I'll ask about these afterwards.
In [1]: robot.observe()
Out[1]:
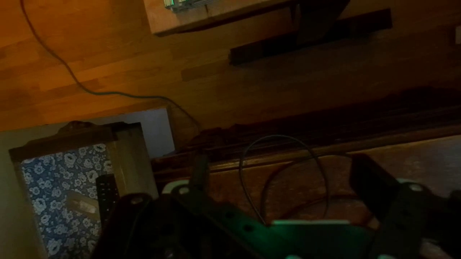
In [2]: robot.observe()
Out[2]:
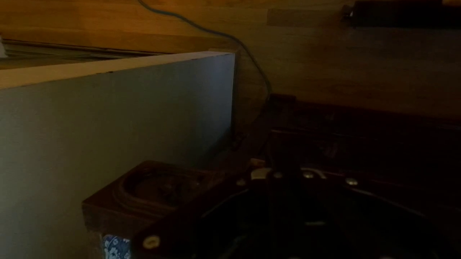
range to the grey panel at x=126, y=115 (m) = 0.463
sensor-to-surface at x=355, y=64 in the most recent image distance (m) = 0.842
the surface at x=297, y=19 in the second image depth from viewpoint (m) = 0.848
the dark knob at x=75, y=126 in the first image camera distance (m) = 0.396
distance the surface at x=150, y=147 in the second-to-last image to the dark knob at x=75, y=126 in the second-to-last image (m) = 0.658
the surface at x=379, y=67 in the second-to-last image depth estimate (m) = 1.108
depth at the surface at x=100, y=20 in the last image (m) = 1.029
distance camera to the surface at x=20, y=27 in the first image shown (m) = 1.296
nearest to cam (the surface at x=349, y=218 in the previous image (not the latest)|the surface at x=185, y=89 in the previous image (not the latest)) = surface at x=349, y=218 in the previous image (not the latest)
